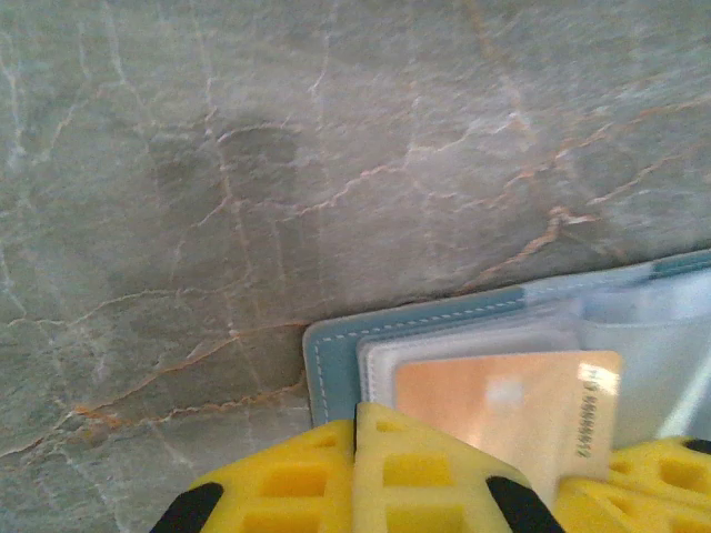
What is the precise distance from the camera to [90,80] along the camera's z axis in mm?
84

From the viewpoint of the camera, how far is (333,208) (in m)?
0.101

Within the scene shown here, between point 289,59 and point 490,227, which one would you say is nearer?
point 289,59

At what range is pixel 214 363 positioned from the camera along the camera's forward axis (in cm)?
10.1

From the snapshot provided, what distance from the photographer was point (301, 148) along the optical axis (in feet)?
0.317

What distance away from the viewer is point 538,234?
0.117 meters

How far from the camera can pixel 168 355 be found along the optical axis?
98 mm

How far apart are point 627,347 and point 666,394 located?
0.020 m

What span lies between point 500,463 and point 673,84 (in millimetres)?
116

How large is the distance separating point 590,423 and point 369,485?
76 millimetres

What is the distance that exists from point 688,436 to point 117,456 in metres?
0.153

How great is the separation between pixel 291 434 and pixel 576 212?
3.79 inches

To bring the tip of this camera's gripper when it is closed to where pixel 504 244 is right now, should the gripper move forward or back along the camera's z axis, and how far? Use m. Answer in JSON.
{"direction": "forward", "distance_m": 0.022}

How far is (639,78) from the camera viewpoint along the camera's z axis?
0.116 metres

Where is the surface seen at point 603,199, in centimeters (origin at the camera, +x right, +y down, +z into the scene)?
(7.1, -1.9, 12.1)

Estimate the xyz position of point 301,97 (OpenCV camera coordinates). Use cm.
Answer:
(-1.1, -3.7, 9.5)

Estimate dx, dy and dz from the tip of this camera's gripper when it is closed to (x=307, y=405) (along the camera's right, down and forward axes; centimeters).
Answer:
(-1.2, 0.0, 1.6)

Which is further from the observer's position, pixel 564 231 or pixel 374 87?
pixel 564 231

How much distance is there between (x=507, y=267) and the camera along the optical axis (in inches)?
4.60

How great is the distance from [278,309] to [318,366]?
0.69 inches

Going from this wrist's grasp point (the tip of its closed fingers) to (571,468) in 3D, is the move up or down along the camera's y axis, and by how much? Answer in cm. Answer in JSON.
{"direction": "down", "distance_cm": 1.7}

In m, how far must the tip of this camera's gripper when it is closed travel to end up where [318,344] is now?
0.022

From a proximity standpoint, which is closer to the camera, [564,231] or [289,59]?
[289,59]

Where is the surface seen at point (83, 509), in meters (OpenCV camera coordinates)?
(-0.062, 0.056, 0.100)

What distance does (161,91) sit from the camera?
0.087 m
